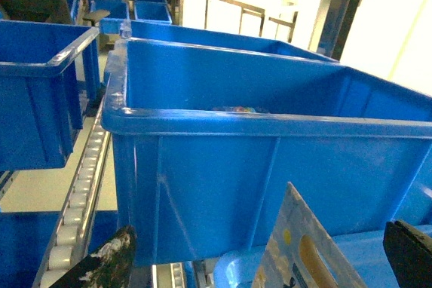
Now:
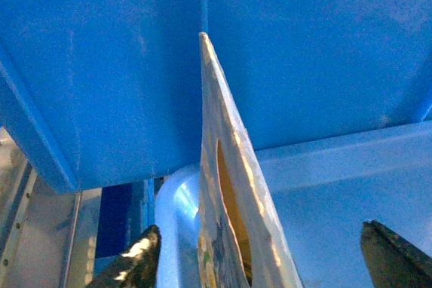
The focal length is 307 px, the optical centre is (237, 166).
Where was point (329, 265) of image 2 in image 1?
out of view
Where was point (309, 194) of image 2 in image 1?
hidden
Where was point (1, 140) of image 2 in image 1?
[73, 220]
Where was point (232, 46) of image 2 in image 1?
[282, 176]
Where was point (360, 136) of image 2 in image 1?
[351, 236]
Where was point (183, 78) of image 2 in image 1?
[251, 191]
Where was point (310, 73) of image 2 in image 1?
[323, 193]
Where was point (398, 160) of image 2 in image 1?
[377, 256]
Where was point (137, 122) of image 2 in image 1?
[214, 217]
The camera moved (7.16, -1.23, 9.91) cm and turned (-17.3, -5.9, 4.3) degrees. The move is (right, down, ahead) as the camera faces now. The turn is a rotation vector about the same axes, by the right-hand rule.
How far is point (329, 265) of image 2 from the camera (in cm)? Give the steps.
Same point in image 1: out of view, so can't triangulate
Estimated depth ≈ 21.2 cm
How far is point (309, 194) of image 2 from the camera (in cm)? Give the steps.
Same point in image 1: hidden, so can't triangulate
Estimated depth ≈ 25.0 cm
